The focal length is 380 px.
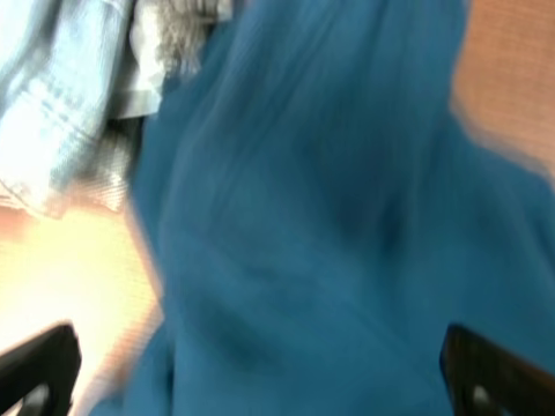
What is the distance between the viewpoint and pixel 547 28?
20.5 cm

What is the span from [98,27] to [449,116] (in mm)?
177

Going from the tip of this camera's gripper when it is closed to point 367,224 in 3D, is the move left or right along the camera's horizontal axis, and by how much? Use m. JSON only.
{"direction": "right", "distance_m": 0.054}

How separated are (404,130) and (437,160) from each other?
26mm

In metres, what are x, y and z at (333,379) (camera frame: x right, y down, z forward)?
(0.032, 0.100, 0.218)

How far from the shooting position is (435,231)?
0.705 ft

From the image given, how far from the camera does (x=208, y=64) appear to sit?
17.8 centimetres

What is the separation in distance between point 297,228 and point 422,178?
2.93 inches

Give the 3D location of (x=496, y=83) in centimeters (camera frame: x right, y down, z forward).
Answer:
(11.9, -6.7, 20.7)

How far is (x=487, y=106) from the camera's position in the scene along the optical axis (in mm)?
208

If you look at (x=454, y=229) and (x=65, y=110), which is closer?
(x=65, y=110)

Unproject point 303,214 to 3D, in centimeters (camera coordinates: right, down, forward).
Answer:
(1.4, 0.4, 20.4)

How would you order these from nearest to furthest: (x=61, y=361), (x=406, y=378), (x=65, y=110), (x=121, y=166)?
(x=61, y=361), (x=65, y=110), (x=121, y=166), (x=406, y=378)

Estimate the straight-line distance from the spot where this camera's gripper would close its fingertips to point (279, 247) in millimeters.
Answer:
109

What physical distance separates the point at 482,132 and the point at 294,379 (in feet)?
0.573

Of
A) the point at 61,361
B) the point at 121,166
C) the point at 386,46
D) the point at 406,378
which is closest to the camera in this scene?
the point at 61,361

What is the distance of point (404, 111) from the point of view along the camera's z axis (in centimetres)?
20.4

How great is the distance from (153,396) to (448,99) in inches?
9.23

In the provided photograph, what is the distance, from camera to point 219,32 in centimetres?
17.7

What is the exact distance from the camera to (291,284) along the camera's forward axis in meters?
0.207

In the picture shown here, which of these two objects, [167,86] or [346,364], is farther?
[346,364]

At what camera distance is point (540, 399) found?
64mm

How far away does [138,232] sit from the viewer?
0.202m

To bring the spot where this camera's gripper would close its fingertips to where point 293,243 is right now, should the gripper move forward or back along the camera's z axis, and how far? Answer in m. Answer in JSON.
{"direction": "forward", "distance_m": 0.110}

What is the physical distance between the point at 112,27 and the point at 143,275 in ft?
0.409

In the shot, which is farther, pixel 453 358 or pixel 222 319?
pixel 222 319

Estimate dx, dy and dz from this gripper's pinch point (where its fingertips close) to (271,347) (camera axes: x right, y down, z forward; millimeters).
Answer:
(1, 45, 116)
